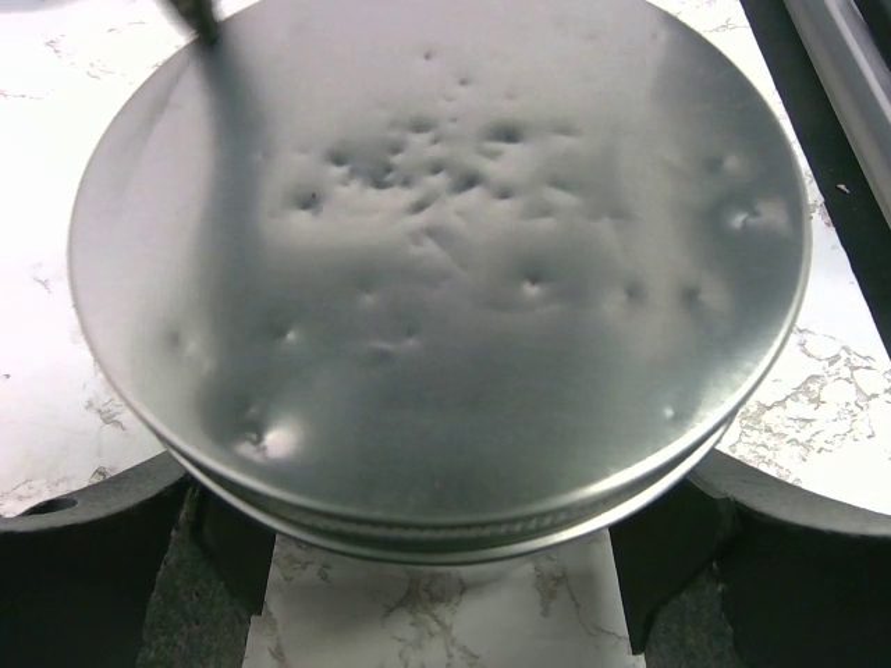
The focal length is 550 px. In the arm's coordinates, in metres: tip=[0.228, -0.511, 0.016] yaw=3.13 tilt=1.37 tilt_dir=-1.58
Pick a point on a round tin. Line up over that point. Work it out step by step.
Round tin: pixel (446, 265)
Going straight down, the gripper lands at: (447, 404)
Gap right in the image ≈ 0.003 m
Gap up in the image ≈ -0.020 m, after correcting for the viewing angle (in raw pixels, the point is above the landing spot)
Image right, in the arm's axes = (cos(yaw), sin(yaw)) = (cos(3.13), sin(3.13)) = (-1.000, 0.012)
Image up, in the arm's axes = (-sin(yaw), cos(yaw)) = (-0.012, -1.000)
Move = gap right * image right + gap up * image up = 0.003 * (-1.000, 0.012) + (-0.020) * (-0.012, -1.000) = (-0.003, 0.020) m
New position = tip + move = (0.228, -0.511) + (-0.003, 0.020) = (0.225, -0.491) m
Length of the move = sqrt((-0.003)^2 + 0.020^2) = 0.02022 m
Lined up already (within 0.02 m)? 0.02022 >= 0.02, so no
